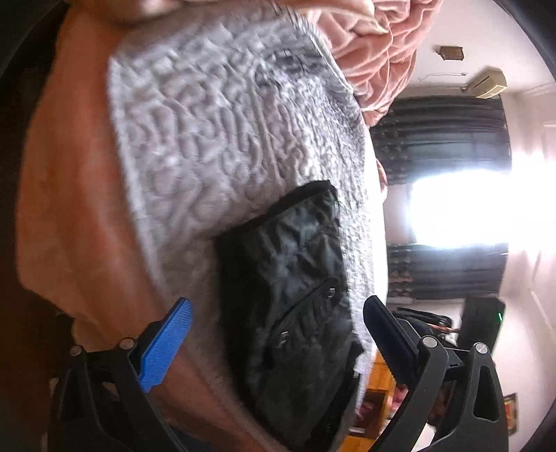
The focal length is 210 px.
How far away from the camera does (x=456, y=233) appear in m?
2.62

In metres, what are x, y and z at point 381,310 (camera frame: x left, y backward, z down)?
(-0.050, -0.090, 0.036)

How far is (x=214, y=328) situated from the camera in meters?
0.15

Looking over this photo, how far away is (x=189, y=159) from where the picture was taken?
0.13m

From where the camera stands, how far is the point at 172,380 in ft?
0.39

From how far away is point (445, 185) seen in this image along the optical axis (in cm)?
248.1

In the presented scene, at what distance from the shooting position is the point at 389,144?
258.6 cm

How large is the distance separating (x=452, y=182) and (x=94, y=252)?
3.74m

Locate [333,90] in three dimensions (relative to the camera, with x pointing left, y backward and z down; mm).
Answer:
(-113, -343, -292)

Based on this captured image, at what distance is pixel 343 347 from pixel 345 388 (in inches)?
5.60

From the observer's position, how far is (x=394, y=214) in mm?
3021

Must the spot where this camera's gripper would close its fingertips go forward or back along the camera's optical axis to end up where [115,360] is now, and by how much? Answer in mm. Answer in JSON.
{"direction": "back", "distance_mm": 81}

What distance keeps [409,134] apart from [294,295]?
3273mm

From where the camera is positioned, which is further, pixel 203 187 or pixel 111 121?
pixel 203 187

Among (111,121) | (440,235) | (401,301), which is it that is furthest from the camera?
(401,301)

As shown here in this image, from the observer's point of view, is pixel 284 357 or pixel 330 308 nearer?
pixel 284 357

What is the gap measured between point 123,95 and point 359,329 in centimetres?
68.3

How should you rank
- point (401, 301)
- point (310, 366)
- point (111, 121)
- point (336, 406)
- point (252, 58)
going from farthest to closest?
1. point (401, 301)
2. point (336, 406)
3. point (310, 366)
4. point (252, 58)
5. point (111, 121)

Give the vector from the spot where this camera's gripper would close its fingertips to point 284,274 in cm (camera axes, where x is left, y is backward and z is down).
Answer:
(-0.5, -2.4, -0.7)

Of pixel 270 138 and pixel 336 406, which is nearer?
pixel 270 138

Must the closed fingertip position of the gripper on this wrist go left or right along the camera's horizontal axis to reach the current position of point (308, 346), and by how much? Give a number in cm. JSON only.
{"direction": "right", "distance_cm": 3.2}

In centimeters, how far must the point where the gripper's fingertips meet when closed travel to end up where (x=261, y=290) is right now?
1.0

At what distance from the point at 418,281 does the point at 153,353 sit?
4058 millimetres

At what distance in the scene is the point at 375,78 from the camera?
331mm

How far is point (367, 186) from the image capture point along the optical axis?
0.77 metres

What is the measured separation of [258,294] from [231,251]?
33 millimetres

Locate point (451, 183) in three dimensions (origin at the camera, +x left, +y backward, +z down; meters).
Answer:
(-2.714, -2.408, -0.821)
